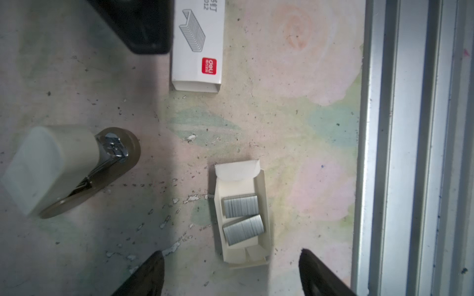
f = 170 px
From the camera's view, the hand is located, with respect to the stapler, on the right.
Moving the stapler over to the staples requires a horizontal shift in the frame to the right.
Taking the small white cardboard tray at pixel (237,187) as reference, the stapler appears on the left side in the photo.
